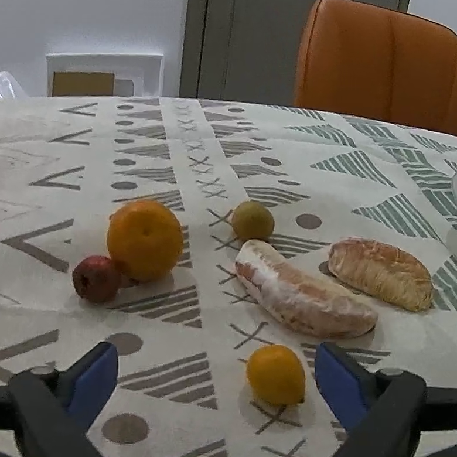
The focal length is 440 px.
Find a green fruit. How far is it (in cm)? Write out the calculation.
Pixel: (253, 221)
Endpoints: (230, 221), (273, 219)
Apparent size = sqrt((273 - 230)^2 + (221 - 219)^2) = 43 px
Physical size: about 2.7 cm
Depth = focal length * physical size / apparent size = 440 * 2.7 / 43 = 27.6 cm
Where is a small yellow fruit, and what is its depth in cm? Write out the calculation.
Pixel: (273, 372)
Endpoints: (275, 345), (275, 405)
Apparent size = 405 - 345 = 60 px
Physical size: about 2.6 cm
Depth = focal length * physical size / apparent size = 440 * 2.6 / 60 = 19.1 cm
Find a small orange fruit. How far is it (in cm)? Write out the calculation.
Pixel: (146, 237)
Endpoints: (145, 200), (145, 281)
Apparent size = 281 - 200 = 81 px
Physical size: about 4.3 cm
Depth = focal length * physical size / apparent size = 440 * 4.3 / 81 = 23.4 cm
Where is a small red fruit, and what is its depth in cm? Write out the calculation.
Pixel: (97, 279)
Endpoints: (79, 262), (113, 296)
Apparent size = sqrt((113 - 79)^2 + (296 - 262)^2) = 48 px
Physical size: about 2.4 cm
Depth = focal length * physical size / apparent size = 440 * 2.4 / 48 = 22.0 cm
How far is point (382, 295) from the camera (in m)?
0.243
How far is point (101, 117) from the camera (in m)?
0.427
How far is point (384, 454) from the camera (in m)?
0.065
